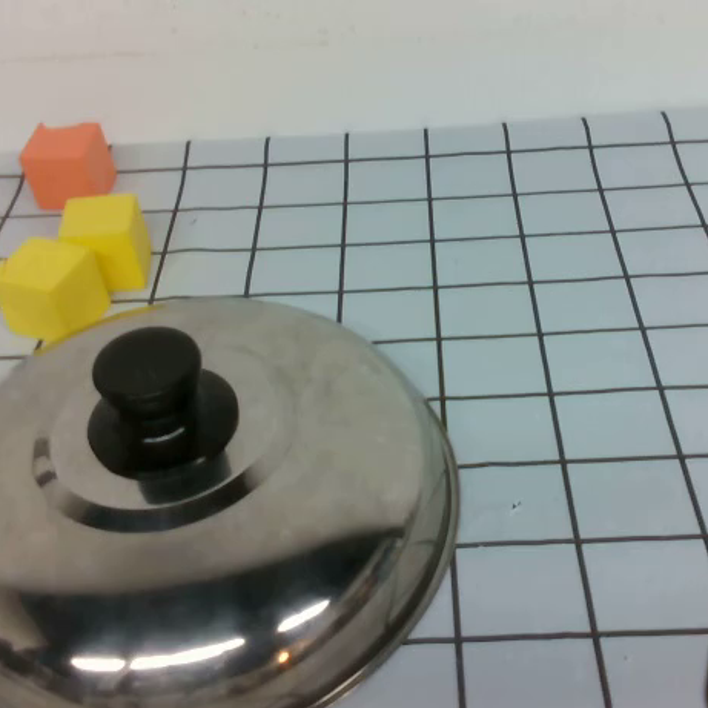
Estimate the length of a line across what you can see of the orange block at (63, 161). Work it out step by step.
True span ≈ 5.1 cm
Opposite edges: (26, 174), (108, 147)
Span in pixels = √((108 - 26)² + (174 - 147)²) = 86 px
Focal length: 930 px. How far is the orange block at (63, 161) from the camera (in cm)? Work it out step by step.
Distance = focal length · true span / span in pixels = 930 · 5.1 / 86 = 55.2 cm
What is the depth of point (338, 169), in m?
0.596
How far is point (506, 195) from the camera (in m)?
0.570
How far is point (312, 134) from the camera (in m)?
0.621
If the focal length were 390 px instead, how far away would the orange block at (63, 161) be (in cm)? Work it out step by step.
Distance = focal length · true span / span in pixels = 390 · 5.1 / 86 = 23.1 cm
